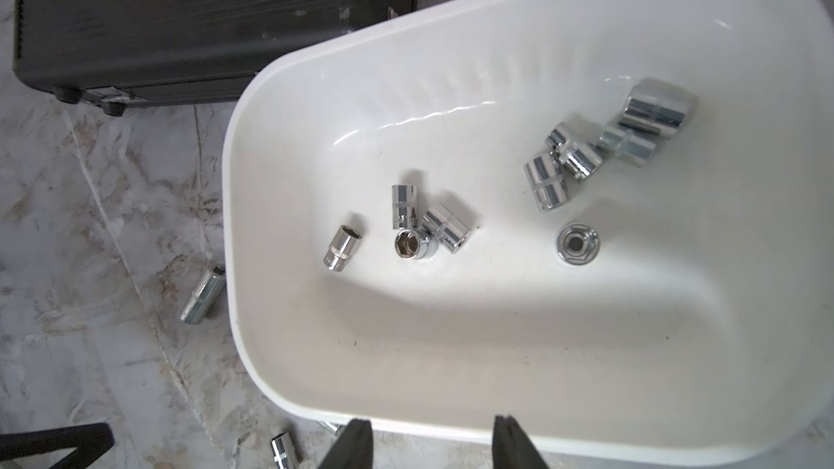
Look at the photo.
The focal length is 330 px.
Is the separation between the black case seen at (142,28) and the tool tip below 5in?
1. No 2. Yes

1

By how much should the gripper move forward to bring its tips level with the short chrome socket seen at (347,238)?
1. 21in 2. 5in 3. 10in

2

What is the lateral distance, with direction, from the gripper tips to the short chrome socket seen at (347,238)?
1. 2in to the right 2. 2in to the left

2

